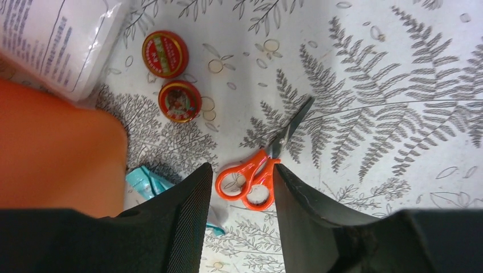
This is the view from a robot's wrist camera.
Operator: how far is the teal packet at pixel (145, 179) in front of gripper along the direction its pointing
Tell me briefly.
Robot: 1.0 cm forward.
Operator: how far is the floral cloth at pixel (370, 85) in front of gripper along the direction its pointing
Tell me briefly.
Robot: 2.9 cm forward.
Operator: If the jaws kept going straight ahead, would they pass within 4 cm of the teal packet at pixel (145, 179)? Yes or no?
Robot: no
Operator: Which way is the floral cloth at pixel (370, 85) from the fingertips, left or right, and how far? Tell me briefly.
Robot: Roughly 7.1 cm to the right for the floral cloth at pixel (370, 85).
